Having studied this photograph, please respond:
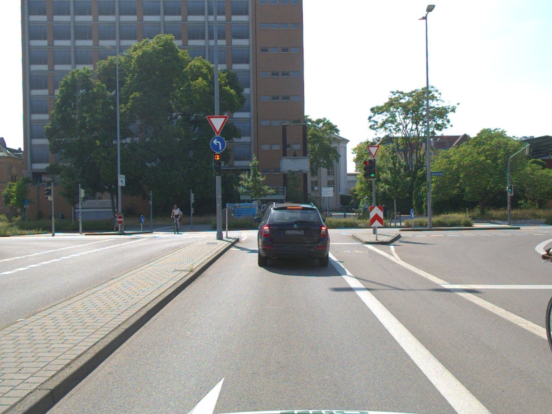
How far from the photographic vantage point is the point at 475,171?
164 feet

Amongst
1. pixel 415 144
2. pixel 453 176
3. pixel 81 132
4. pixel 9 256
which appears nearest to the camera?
pixel 9 256

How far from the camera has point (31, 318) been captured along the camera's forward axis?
22.1ft

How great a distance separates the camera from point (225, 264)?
13525mm

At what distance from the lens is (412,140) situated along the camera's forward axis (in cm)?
7696

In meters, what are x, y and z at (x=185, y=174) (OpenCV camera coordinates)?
(-9.55, -3.34, 59.36)

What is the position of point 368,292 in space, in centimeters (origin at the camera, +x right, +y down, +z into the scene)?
(157, 139, 945)

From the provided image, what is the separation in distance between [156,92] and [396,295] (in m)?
53.1

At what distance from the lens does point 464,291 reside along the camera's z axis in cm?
969

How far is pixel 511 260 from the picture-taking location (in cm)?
1474

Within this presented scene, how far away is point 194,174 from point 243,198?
5.85 metres

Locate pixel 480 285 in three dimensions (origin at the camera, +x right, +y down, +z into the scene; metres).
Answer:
(3.83, 1.41, 10.29)

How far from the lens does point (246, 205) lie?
194ft

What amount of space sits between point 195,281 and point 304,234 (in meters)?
3.15

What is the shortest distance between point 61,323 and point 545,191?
64.9 m

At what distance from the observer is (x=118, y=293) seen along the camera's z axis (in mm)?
8608

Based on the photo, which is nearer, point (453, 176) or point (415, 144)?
point (453, 176)

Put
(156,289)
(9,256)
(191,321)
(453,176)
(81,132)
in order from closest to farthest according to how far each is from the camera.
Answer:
(191,321) → (156,289) → (9,256) → (453,176) → (81,132)

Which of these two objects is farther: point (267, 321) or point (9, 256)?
point (9, 256)

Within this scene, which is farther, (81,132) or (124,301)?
(81,132)

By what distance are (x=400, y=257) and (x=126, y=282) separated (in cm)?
832

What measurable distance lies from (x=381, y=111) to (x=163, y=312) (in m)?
74.2

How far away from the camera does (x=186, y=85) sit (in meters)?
60.4
